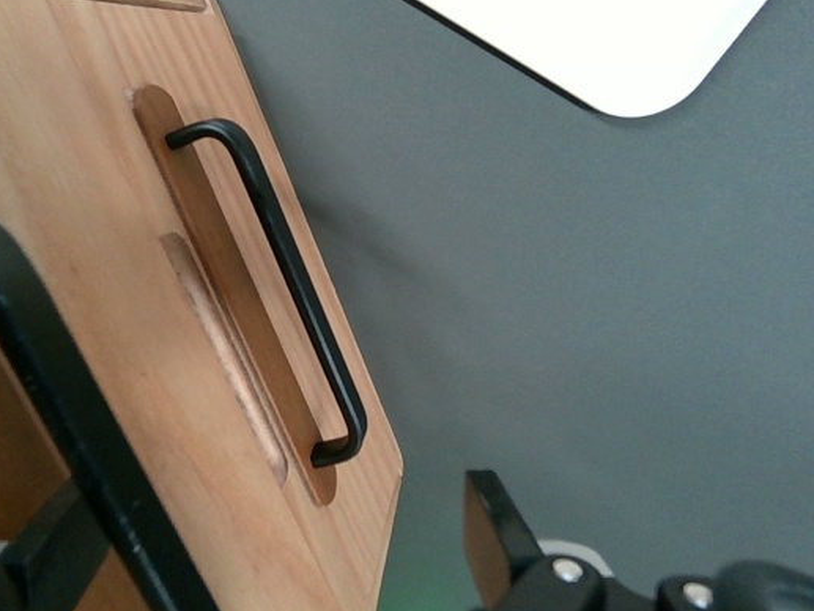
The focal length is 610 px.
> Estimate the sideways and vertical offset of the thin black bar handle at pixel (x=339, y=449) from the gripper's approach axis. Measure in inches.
The in-plane displacement from the gripper axis to the thin black bar handle at pixel (x=339, y=449) amounts to 0.8 in right and 1.8 in down.
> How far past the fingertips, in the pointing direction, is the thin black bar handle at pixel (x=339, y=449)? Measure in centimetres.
The thin black bar handle at pixel (x=339, y=449) is 12.5 cm ahead.
